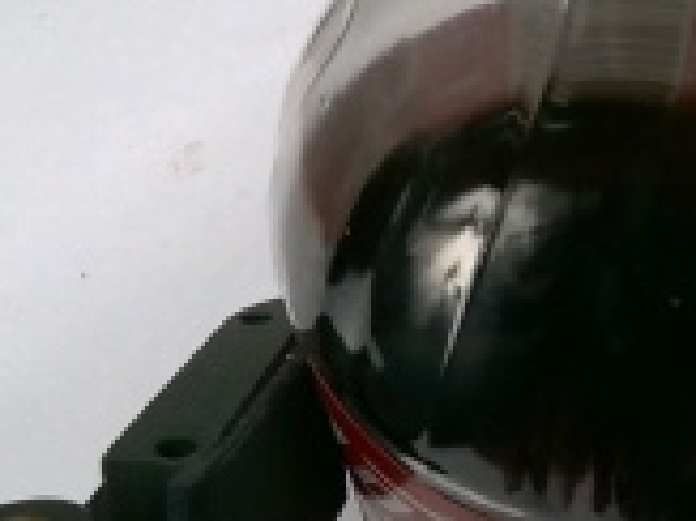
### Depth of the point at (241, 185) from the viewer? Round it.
around 24 centimeters

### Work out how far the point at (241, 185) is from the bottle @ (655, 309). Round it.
around 19 centimeters

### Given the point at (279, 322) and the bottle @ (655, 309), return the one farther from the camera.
the point at (279, 322)

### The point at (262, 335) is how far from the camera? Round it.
around 10 centimeters

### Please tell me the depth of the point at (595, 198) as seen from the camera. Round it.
around 6 centimeters

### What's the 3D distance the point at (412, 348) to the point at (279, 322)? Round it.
around 3 centimeters

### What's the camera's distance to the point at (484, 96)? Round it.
around 7 centimeters

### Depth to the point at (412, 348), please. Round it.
around 7 centimeters

